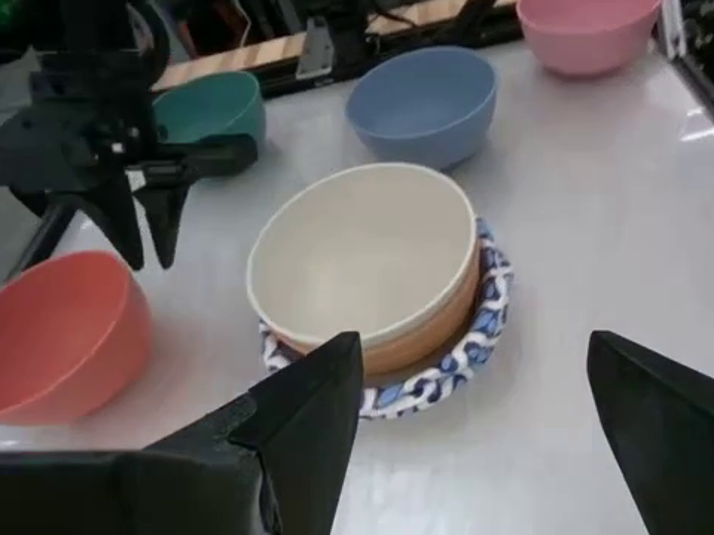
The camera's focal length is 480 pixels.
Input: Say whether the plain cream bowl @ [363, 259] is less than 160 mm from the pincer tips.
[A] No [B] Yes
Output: A
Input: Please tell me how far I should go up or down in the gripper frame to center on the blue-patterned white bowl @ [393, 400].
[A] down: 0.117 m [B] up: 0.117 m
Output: A
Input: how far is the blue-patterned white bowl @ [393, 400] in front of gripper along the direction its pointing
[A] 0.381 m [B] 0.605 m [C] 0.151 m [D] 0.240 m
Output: C
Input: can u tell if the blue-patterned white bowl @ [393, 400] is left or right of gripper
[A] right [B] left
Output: B
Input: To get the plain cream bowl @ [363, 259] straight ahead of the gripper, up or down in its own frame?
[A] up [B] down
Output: B
